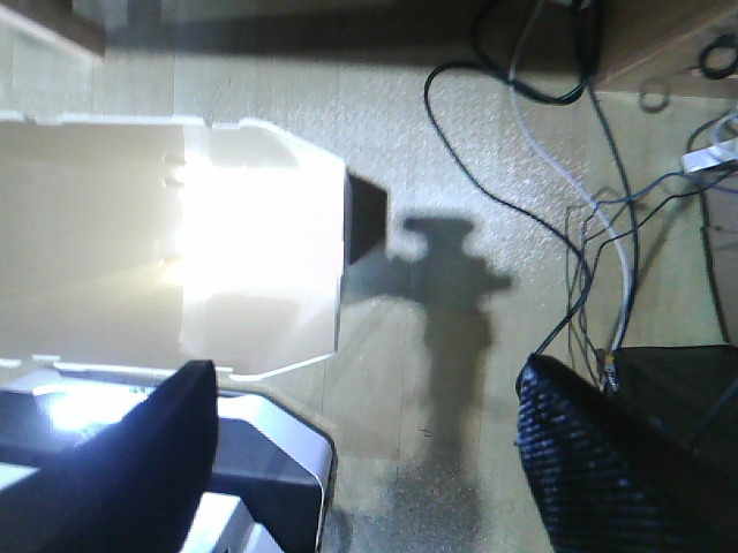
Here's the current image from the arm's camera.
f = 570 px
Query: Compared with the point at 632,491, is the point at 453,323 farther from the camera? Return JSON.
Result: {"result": true}
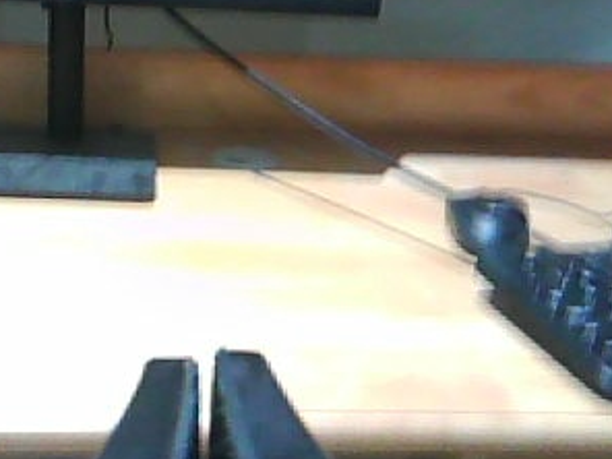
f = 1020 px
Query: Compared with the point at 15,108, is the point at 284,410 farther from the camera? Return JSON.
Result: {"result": false}
